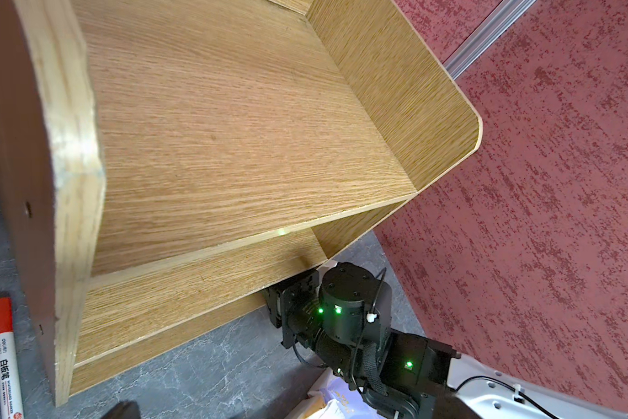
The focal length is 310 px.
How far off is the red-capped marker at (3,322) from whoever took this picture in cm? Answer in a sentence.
The photo places the red-capped marker at a depth of 33.5 cm.
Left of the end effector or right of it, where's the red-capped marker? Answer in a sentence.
To center on the red-capped marker, the arm must translate left.
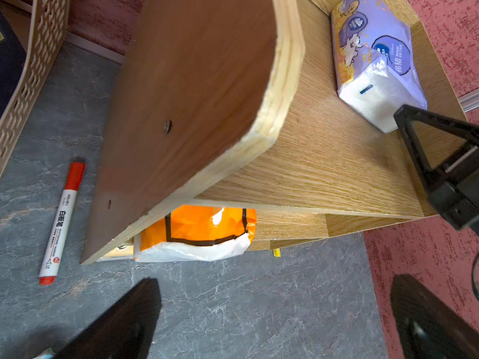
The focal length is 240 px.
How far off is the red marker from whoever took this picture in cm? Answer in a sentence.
The photo places the red marker at a depth of 30.9 cm.
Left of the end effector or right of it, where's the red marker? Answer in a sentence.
To center on the red marker, the arm must translate left.
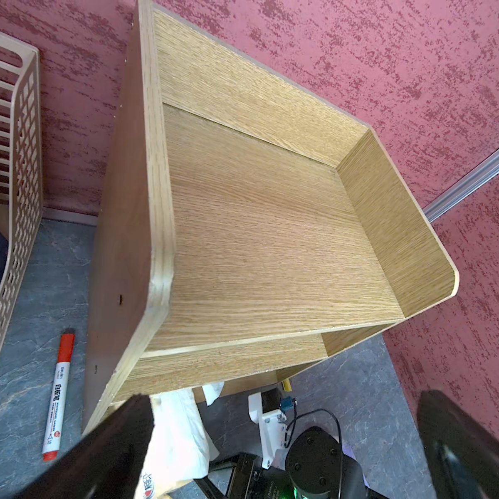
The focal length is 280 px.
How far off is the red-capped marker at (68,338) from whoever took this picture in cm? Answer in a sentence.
The photo places the red-capped marker at a depth of 40.6 cm.
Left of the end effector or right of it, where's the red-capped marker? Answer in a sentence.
To center on the red-capped marker, the arm must translate left.
